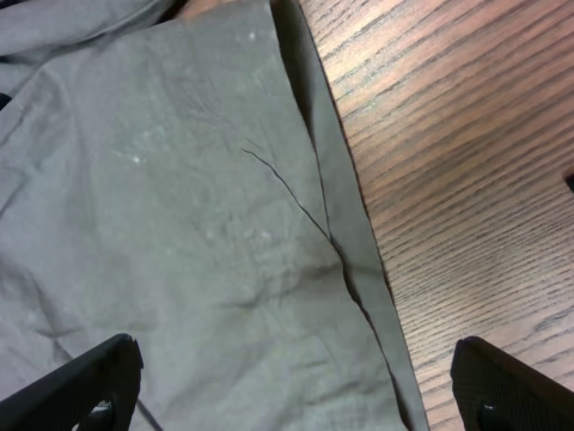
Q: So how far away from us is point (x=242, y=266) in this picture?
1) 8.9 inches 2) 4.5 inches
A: 1
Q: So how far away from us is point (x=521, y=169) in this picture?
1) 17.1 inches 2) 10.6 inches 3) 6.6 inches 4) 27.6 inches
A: 3
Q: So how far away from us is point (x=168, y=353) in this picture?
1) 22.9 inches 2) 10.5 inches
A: 2
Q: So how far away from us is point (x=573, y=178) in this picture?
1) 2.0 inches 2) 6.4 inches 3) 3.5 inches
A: 2
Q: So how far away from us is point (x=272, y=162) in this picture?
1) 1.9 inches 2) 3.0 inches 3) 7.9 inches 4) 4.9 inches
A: 3
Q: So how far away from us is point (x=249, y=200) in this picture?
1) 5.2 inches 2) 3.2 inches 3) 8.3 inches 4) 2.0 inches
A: 3
